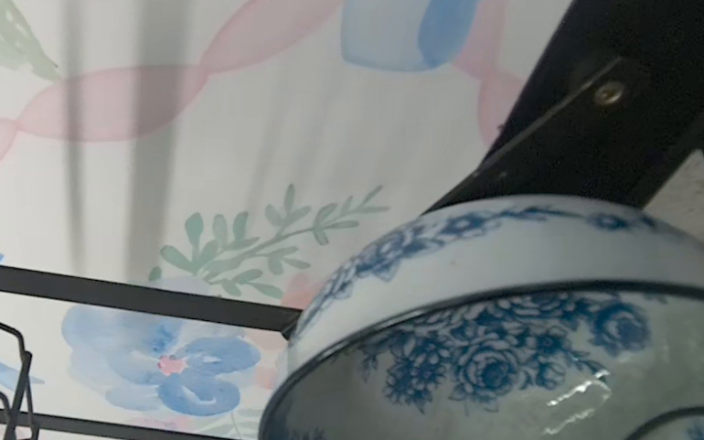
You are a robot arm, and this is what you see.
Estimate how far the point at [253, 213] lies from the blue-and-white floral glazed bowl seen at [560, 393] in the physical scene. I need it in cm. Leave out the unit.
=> 17.2
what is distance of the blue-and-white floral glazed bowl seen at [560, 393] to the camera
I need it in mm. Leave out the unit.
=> 202
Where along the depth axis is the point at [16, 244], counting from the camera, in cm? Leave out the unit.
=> 31.7
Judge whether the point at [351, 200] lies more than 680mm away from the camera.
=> no
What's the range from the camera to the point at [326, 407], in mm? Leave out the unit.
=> 181
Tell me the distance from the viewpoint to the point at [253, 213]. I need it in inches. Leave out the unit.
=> 12.7
